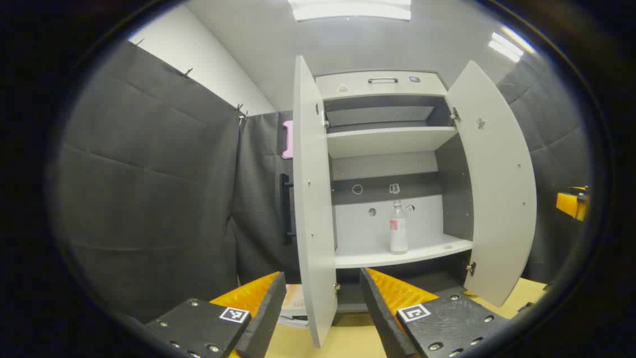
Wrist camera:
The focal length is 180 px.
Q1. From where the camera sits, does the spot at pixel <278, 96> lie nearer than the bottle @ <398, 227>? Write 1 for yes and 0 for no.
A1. 0

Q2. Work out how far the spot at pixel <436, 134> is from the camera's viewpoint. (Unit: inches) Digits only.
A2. 21.8

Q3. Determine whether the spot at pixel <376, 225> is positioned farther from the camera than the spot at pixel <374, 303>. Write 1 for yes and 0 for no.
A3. 1

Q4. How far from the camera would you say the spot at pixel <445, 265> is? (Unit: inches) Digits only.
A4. 21.7

